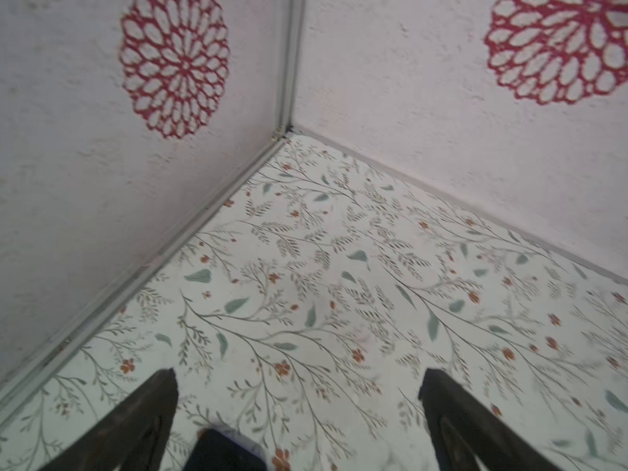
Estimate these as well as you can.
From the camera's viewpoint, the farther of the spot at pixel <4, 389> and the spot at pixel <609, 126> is the spot at pixel <609, 126>.
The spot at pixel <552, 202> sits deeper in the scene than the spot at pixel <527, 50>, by 0.11 m.
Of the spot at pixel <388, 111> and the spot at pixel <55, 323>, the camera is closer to the spot at pixel <55, 323>.
